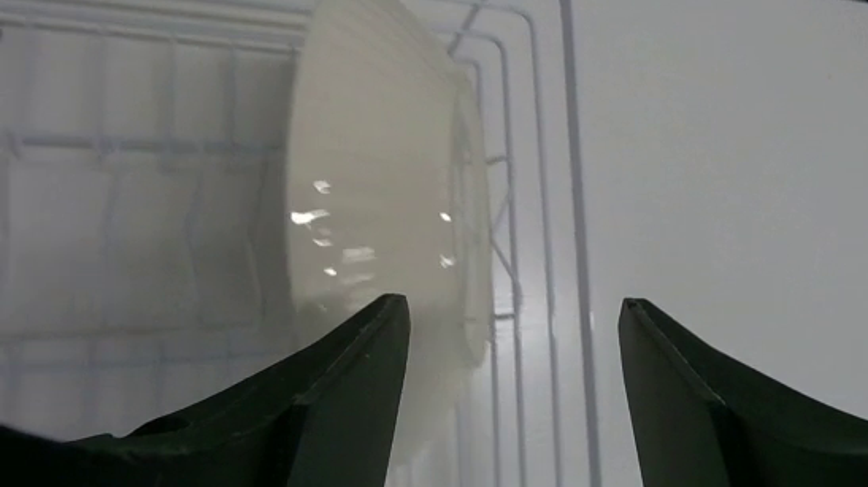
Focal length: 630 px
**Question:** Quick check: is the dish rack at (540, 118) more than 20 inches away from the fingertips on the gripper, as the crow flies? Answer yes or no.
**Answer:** No.

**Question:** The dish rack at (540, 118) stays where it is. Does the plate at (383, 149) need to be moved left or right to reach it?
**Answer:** Right.

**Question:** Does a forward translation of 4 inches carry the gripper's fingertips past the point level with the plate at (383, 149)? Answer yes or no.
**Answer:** Yes.

